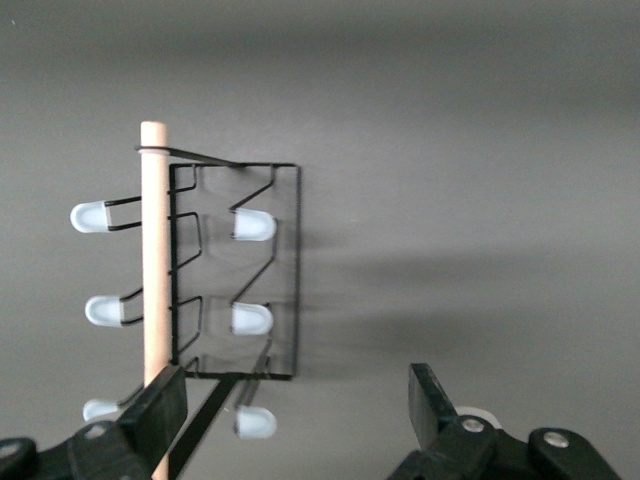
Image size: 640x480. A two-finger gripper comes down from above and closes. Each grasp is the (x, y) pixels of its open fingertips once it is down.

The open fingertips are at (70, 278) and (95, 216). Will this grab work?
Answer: No

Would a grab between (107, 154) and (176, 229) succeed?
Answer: No

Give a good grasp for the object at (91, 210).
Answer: [[116, 190], [116, 244]]

